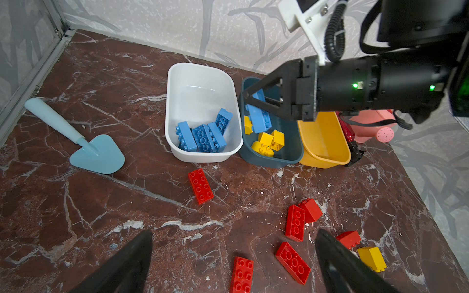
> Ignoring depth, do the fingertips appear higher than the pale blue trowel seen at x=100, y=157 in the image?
No.
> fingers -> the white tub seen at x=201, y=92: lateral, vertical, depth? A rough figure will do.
Left: 86mm; up: 6mm; forward: 422mm.
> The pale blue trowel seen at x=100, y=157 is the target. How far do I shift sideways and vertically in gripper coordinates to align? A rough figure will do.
Left: 251mm; down: 70mm.
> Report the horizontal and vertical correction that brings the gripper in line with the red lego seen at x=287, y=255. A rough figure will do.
Right: 110mm; down: 243mm.
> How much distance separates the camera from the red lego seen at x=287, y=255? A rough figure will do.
Approx. 328mm.
